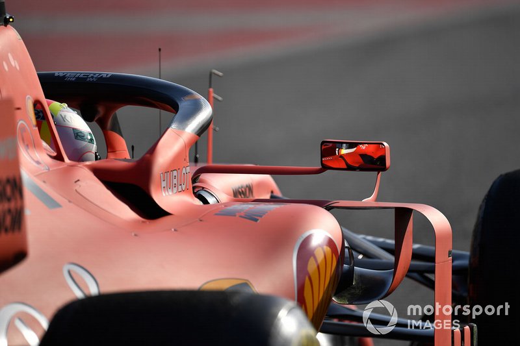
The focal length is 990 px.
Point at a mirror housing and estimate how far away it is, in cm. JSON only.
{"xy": [355, 156], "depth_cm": 304.1}
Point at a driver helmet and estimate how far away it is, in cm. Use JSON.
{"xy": [69, 132], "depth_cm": 296.8}
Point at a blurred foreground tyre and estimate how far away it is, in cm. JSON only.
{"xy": [181, 320], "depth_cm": 189.5}
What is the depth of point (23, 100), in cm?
249.0
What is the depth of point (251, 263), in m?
2.281
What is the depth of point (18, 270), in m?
2.058
